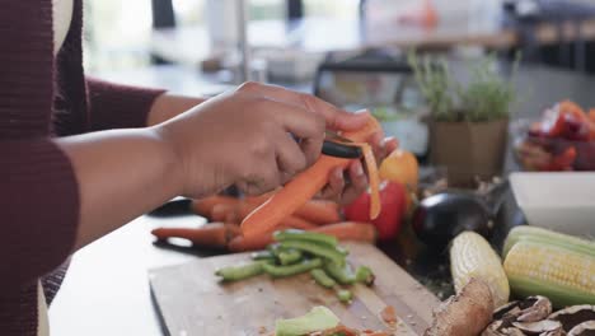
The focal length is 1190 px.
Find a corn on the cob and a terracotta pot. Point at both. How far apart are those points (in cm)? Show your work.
Corn on the cob: at (478, 265), depth: about 122.4 cm
Terracotta pot: at (468, 149), depth: about 163.4 cm
Gap in the image plane: about 13.5 cm
Depth gap = 163.4 - 122.4 = 41.0 cm
Straight-line distance = sqrt(gap in the image plane^2 + depth gap^2) = sqrt(13.5^2 + 41.0^2) = 43.2 cm
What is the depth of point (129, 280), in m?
1.38
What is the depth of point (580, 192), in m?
1.37
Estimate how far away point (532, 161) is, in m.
1.57
